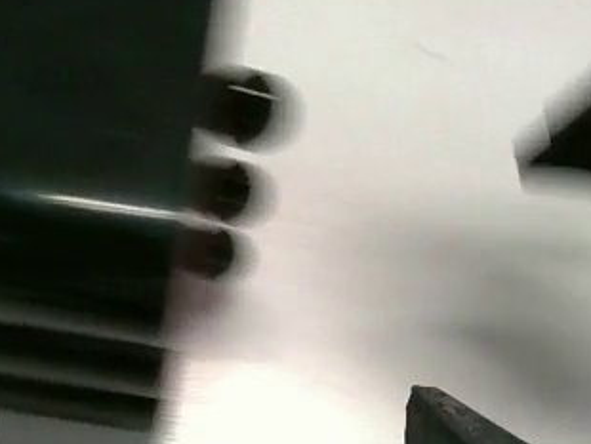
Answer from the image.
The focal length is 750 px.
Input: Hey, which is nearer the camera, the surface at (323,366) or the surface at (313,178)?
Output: surface at (323,366)
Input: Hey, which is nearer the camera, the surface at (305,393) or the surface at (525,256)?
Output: surface at (305,393)
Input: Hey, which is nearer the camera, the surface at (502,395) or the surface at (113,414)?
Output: surface at (113,414)
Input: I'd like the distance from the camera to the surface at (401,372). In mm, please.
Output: 414
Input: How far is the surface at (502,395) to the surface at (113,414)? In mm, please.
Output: 215
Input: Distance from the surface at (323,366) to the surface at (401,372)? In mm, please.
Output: 44
